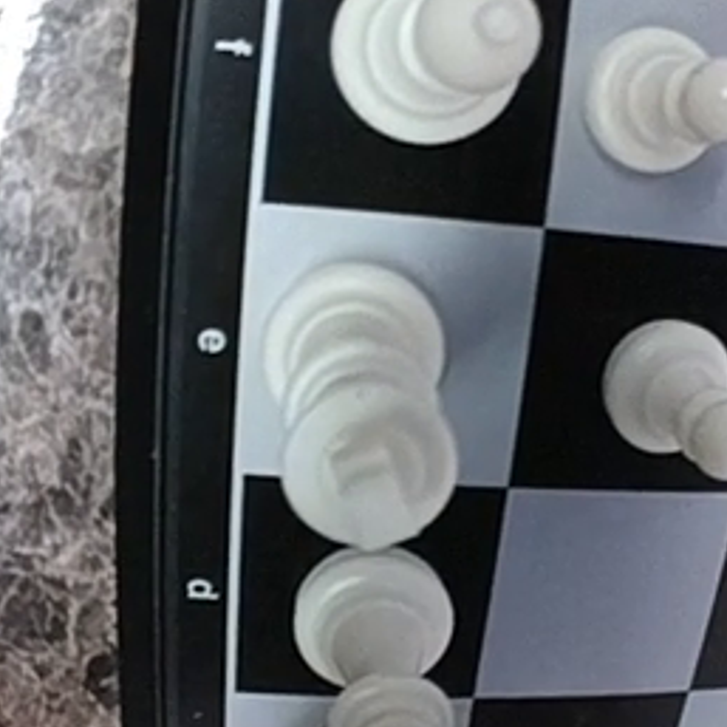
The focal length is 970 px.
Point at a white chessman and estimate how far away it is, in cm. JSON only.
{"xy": [669, 103], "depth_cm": 8.9}
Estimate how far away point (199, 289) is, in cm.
10.4
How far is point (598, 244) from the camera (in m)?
0.109
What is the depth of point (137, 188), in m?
0.102
